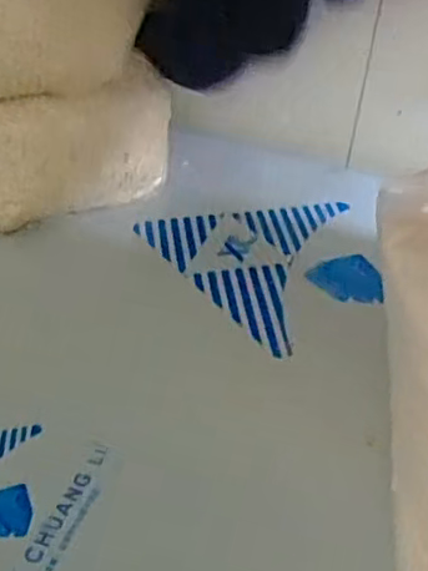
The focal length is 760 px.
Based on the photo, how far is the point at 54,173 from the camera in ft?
1.381

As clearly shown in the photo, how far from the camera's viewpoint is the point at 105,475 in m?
0.296

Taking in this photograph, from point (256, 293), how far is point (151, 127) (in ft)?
0.458

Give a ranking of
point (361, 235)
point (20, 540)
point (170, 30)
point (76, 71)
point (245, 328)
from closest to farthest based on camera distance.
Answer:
1. point (20, 540)
2. point (245, 328)
3. point (76, 71)
4. point (361, 235)
5. point (170, 30)

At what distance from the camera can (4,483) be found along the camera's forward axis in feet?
0.942

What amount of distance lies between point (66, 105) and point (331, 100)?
0.199m

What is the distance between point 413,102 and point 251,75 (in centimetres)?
11.3

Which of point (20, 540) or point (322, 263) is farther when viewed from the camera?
point (322, 263)

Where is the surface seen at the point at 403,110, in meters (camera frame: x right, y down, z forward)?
(0.131, -0.122, 0.523)

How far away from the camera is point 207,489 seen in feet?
0.978

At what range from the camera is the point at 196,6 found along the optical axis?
505 millimetres

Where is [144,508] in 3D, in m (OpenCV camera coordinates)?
(-0.026, 0.082, 0.286)

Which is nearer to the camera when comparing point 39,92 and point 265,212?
point 39,92

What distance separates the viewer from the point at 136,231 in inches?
17.86

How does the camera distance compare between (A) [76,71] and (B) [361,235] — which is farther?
(B) [361,235]

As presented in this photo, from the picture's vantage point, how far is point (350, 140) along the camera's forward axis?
537 mm

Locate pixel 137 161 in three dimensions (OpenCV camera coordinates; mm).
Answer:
(-46, -75, 459)

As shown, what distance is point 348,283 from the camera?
419 millimetres

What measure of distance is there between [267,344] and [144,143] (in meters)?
0.165

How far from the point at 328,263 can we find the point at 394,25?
17.9 cm

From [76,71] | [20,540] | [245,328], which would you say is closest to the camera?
[20,540]

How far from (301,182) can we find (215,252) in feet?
0.371

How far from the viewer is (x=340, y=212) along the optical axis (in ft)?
1.591
